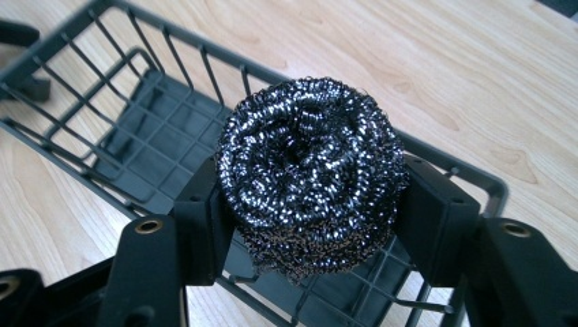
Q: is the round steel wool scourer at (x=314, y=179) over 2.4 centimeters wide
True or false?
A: true
